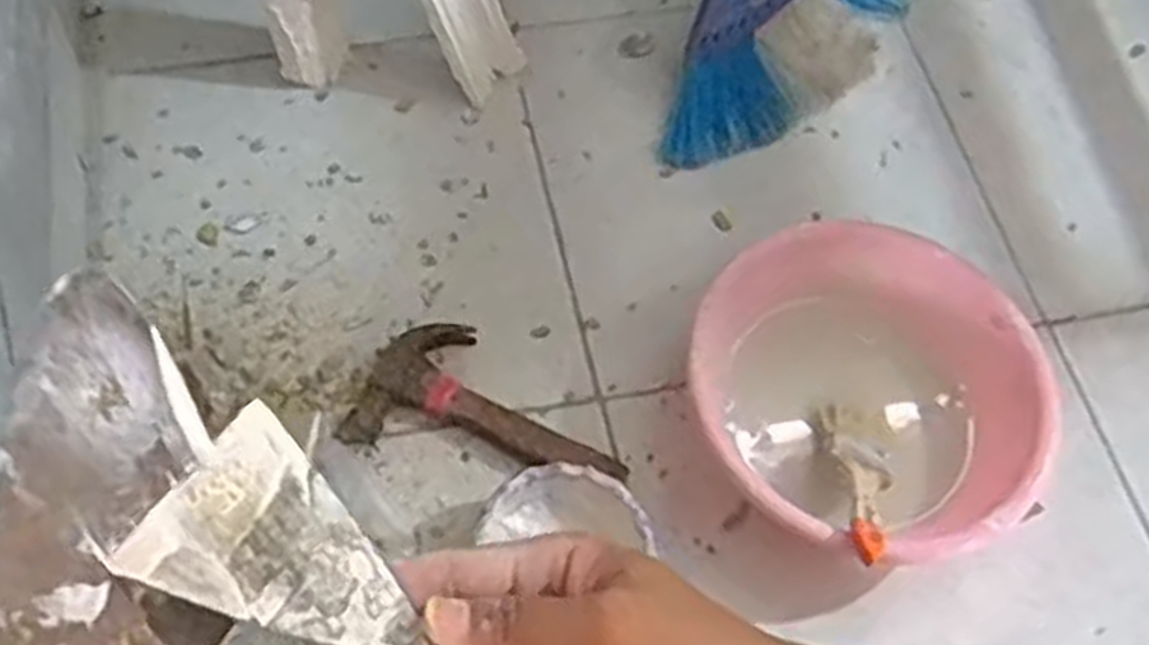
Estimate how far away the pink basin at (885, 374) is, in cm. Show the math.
Edges: (688, 391), (1059, 391)
Physical span ≈ 29.1 cm
Span in pixels = 1059 − 688 = 371 px
Focal length ≈ 1110 px
Depth = focal length × physical span ÷ span in pixels = 1110 × 29.1 ÷ 371 = 87.1 cm
